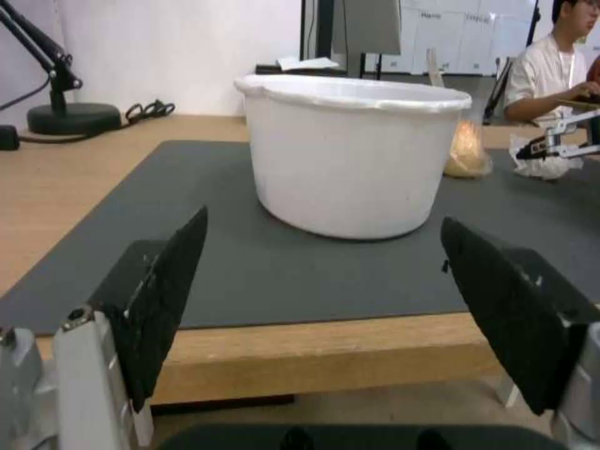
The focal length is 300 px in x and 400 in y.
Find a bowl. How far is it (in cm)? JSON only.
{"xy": [349, 157], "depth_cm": 24.4}
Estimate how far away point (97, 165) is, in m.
0.419
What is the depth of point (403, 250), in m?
0.271
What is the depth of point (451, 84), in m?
2.925
